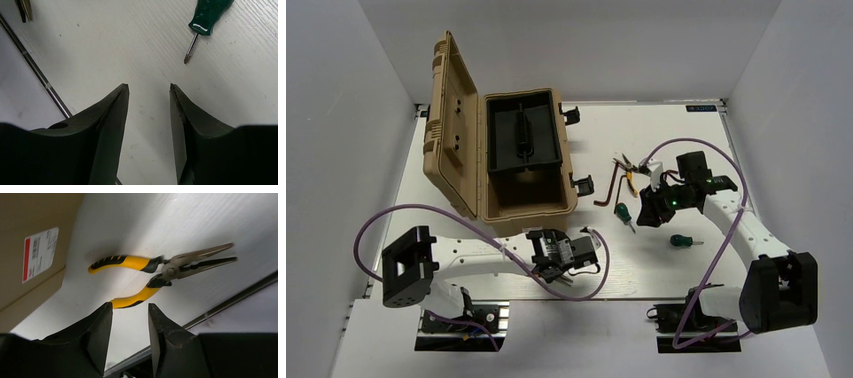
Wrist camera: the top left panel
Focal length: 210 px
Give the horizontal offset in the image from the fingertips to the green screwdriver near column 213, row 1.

Right by 5.7 cm

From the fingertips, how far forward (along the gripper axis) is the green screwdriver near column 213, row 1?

8.5 cm

